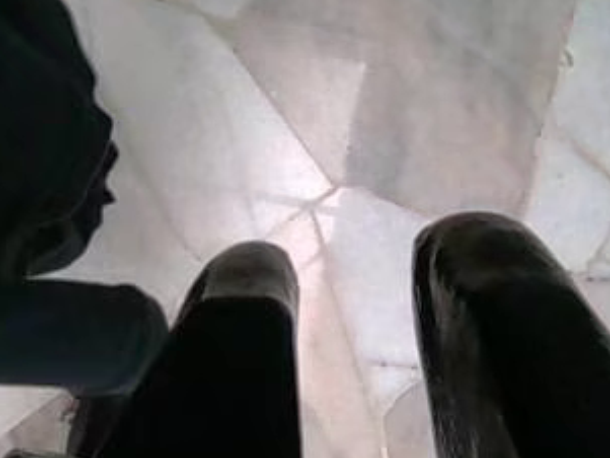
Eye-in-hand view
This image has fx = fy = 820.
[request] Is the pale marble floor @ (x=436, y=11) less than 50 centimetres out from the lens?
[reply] no
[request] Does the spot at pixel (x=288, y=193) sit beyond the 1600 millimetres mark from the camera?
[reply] no
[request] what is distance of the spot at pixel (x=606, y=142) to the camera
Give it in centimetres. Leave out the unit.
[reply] 69.8
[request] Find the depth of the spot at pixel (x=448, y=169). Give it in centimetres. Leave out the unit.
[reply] 68.1
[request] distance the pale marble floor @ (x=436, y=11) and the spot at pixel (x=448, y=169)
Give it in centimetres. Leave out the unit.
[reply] 13.1
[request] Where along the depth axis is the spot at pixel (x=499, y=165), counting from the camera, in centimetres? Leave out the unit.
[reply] 68.6
